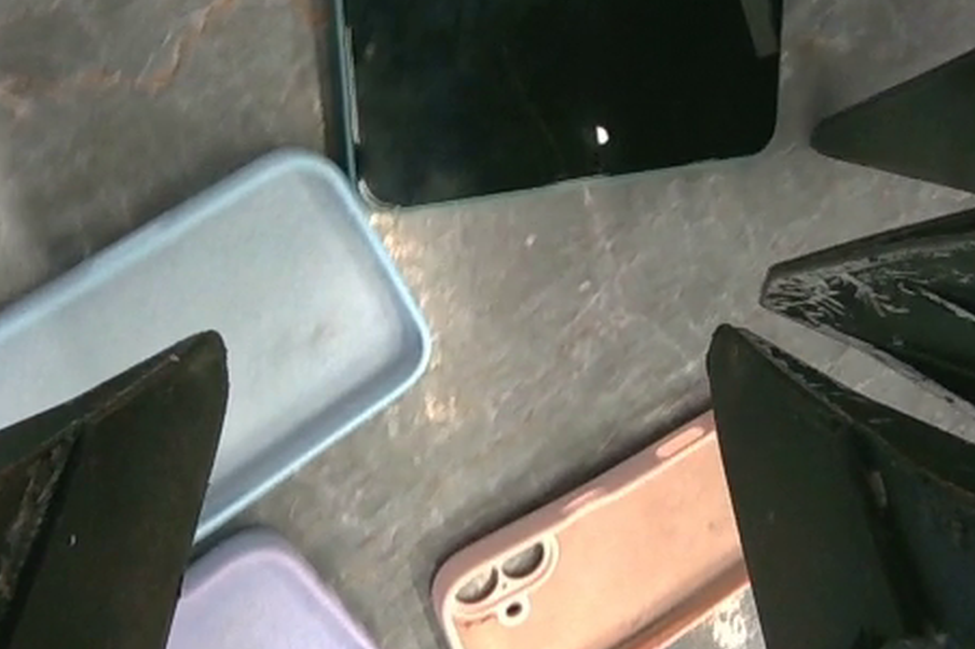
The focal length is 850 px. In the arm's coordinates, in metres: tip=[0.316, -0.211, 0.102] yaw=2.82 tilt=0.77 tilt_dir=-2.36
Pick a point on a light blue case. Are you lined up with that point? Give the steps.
Light blue case: pixel (270, 261)
Spot straight below the gripper: (337, 253)
Error right in the image ≈ -0.018 m
Error up in the image ≈ -0.001 m
Image right, in the arm's axes = (cos(yaw), sin(yaw)) = (cos(2.82), sin(2.82)) = (-0.949, 0.316)
Image up, in the arm's axes = (-sin(yaw), cos(yaw)) = (-0.316, -0.949)
Move = error right × image right + error up × image up = -0.018 × (-0.949, 0.316) + (-0.001) × (-0.316, -0.949) = (0.017, -0.005) m
Goal = tip + move = (0.316, -0.211) + (0.017, -0.005) = (0.333, -0.216) m
Length of the move = √(0.017² + (-0.005)²) = 0.018 m
Lined up (within 0.02 m)? 0.018 < 0.02, so yes
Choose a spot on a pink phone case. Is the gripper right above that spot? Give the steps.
Pink phone case: pixel (589, 585)
Spot straight below the gripper: (337, 253)
Error right in the image ≈ 0.087 m
Error up in the image ≈ -0.129 m
Image right, in the arm's axes = (cos(yaw), sin(yaw)) = (cos(2.82), sin(2.82)) = (-0.949, 0.316)
Image up, in the arm's axes = (-sin(yaw), cos(yaw)) = (-0.316, -0.949)
Move = error right × image right + error up × image up = 0.087 × (-0.949, 0.316) + (-0.129) × (-0.316, -0.949) = (-0.042, 0.150) m
Goal = tip + move = (0.316, -0.211) + (-0.042, 0.150) = (0.274, -0.061) m
Length of the move = √((-0.042)² + 0.150²) = 0.156 m
Lined up (within 0.02 m)? 0.156 ≥ 0.02, so no
